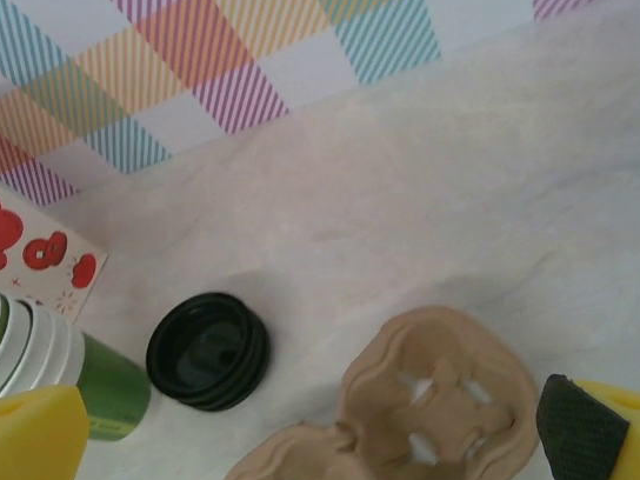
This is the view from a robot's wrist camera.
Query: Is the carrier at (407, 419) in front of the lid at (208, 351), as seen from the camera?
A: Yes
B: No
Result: A
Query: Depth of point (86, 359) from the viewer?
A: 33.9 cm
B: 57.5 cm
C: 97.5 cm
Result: A
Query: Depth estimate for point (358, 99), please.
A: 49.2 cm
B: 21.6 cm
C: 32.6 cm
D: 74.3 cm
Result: A
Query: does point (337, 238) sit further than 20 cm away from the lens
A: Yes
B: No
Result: A
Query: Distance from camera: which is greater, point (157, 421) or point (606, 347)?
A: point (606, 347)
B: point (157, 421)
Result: B
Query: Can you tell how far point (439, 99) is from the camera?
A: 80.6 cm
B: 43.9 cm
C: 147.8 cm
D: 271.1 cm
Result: B
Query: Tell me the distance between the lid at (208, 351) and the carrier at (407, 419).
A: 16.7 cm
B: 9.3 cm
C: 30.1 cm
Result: A
